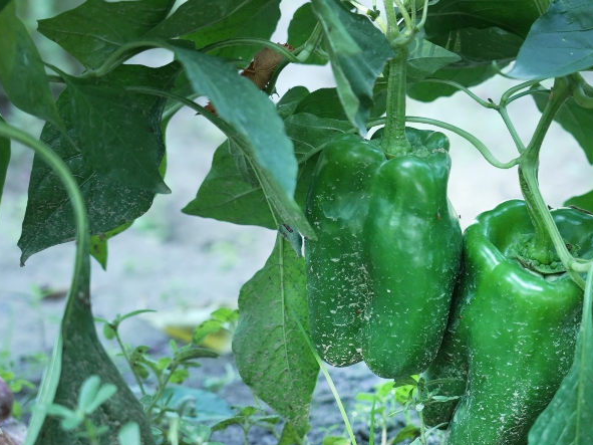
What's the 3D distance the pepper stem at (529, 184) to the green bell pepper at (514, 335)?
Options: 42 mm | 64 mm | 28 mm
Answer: 64 mm
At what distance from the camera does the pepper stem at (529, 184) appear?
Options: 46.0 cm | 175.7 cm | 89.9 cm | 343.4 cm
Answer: 46.0 cm
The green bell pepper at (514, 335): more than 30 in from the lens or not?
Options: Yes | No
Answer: No
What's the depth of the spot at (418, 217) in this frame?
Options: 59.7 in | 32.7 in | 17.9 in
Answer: 17.9 in
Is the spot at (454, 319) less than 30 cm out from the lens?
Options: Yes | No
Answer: No
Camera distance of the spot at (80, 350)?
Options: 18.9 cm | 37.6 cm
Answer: 37.6 cm
